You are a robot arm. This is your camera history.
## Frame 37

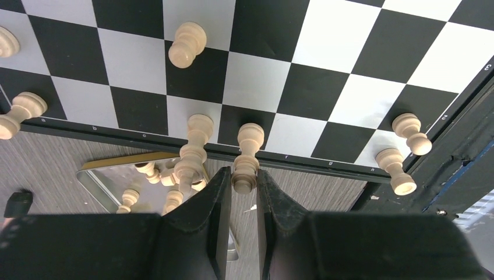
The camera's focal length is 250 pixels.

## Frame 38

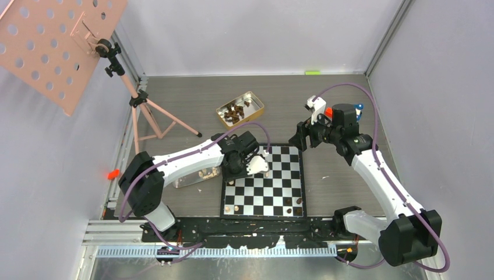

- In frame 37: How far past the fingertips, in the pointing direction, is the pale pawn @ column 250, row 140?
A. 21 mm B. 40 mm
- A. 21 mm
